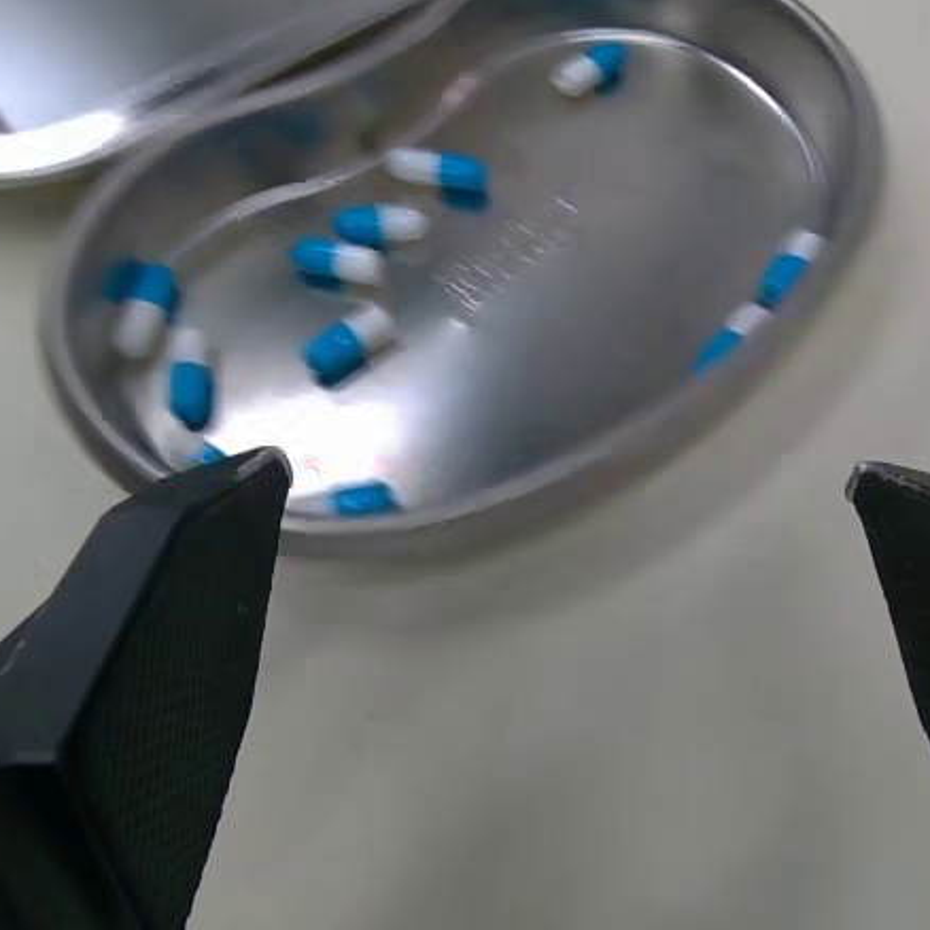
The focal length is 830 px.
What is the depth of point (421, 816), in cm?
12.5
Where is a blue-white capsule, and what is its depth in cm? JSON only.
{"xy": [153, 298], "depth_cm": 17.2}
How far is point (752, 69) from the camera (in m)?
0.201
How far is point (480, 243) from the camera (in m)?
0.187
